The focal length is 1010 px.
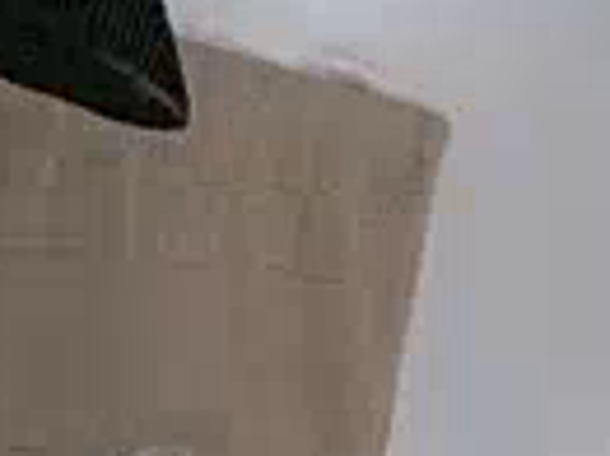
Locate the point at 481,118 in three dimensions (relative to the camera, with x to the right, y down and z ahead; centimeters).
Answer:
(7.3, -4.5, 41.3)

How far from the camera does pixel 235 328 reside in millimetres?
359

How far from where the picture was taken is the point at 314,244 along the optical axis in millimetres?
372

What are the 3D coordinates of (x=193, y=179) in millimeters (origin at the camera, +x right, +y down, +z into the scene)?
(-33, -15, 340)

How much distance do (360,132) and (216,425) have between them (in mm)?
116

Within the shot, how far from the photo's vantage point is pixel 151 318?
0.339 meters

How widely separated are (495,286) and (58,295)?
0.628 feet

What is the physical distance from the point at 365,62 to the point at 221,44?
0.059 m

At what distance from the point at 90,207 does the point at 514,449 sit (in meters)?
0.240

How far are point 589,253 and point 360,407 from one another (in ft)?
0.481

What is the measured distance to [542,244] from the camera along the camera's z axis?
0.450 metres

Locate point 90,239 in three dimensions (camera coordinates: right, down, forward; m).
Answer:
(-0.061, 0.004, 0.323)

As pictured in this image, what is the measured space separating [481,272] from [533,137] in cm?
6.4

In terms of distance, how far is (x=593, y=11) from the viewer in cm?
44.4

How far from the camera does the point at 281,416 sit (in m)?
0.377

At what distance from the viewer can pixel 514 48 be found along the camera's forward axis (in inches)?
16.48

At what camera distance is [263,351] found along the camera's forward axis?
36.8 cm

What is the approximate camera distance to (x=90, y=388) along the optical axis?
331 mm
